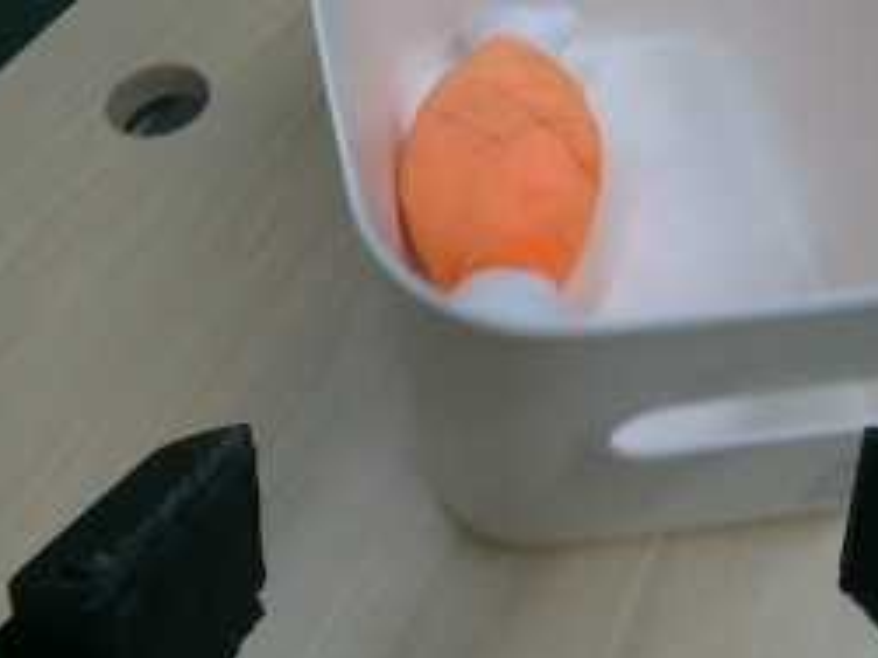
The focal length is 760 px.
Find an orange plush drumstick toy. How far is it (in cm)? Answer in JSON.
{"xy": [498, 162], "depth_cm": 26.2}
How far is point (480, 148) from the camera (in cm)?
26.5
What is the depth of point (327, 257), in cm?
31.4
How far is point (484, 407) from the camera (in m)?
0.159
